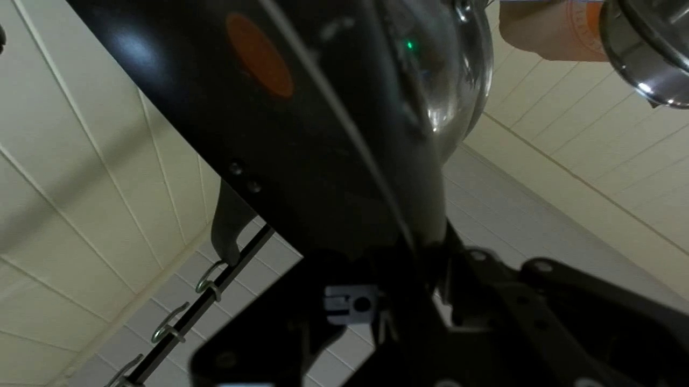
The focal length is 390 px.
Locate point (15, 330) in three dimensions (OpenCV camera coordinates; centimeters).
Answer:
(-53.1, 21.6, 63.1)

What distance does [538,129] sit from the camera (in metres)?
1.35

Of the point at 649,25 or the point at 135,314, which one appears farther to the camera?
the point at 135,314

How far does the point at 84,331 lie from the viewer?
0.87 meters

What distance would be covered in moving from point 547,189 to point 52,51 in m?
1.52

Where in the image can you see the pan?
[216,102]

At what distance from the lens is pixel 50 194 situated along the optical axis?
502 millimetres

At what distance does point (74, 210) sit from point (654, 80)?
2.579ft

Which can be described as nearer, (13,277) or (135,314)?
(13,277)

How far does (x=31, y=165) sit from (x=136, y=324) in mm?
685

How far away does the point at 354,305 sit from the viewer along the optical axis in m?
0.12

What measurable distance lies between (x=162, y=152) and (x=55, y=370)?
0.59 m

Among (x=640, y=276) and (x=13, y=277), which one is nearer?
(x=13, y=277)

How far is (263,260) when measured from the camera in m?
1.12

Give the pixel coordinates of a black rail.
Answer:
(194,315)

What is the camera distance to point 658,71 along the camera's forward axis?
46.4cm

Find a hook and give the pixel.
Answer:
(204,279)

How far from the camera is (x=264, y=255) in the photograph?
1132 millimetres

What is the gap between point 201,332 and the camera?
3.341 ft

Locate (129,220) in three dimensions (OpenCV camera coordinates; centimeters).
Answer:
(-39.8, 4.6, 71.9)
